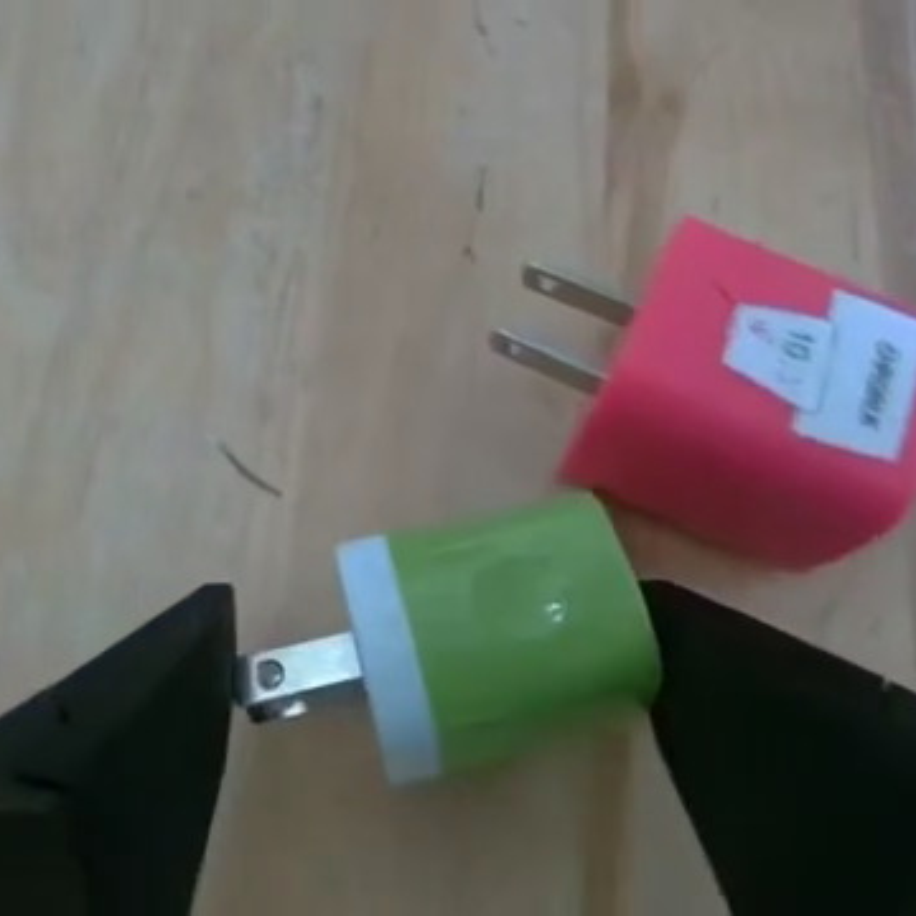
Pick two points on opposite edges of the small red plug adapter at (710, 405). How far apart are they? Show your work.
Actual span ≈ 4.0 cm
Edge pixels: (664, 521), (772, 252)
Span in the image = √((772 - 664)² + (521 - 252)²) = 290 px
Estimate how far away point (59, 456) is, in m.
0.140
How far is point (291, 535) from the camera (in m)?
0.134
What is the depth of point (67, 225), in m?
0.155
